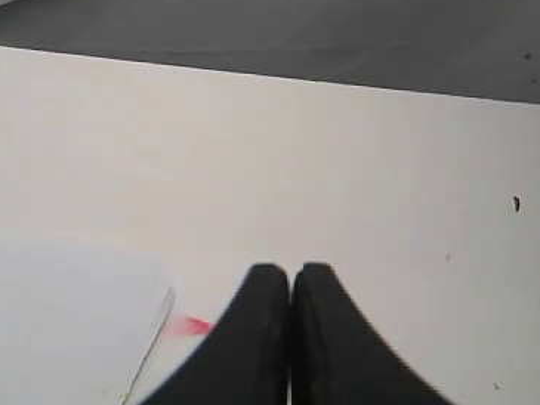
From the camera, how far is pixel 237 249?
49.0 cm

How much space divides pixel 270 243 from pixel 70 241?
5.31 inches

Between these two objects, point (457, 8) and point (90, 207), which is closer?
point (90, 207)

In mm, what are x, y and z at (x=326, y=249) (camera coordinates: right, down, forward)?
(38, 31, 488)

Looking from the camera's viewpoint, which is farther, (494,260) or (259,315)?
(494,260)

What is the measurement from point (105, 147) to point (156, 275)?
0.499ft

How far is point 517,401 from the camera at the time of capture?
40.0 centimetres

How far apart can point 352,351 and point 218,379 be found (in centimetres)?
1.7

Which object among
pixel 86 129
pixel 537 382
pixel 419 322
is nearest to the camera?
pixel 537 382

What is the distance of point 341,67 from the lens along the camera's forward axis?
93.2cm

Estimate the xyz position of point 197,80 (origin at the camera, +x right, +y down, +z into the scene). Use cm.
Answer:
(-6.6, -11.0, 65.2)

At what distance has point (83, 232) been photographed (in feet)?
1.657

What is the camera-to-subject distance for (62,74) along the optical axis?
66.4 centimetres

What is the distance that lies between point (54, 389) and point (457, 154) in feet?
1.098

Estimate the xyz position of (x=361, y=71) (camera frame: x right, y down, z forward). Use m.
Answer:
(0.119, -0.169, 0.930)

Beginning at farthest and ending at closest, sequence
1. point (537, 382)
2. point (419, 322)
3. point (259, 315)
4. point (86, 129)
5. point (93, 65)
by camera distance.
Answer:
point (93, 65) → point (86, 129) → point (419, 322) → point (537, 382) → point (259, 315)

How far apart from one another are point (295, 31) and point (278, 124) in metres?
0.347

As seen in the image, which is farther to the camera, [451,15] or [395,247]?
[451,15]

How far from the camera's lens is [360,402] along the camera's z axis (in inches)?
3.00

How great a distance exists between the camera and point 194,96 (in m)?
0.632

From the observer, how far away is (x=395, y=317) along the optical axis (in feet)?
1.459

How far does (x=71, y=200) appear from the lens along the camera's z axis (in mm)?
531

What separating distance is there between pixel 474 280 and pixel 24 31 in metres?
0.761
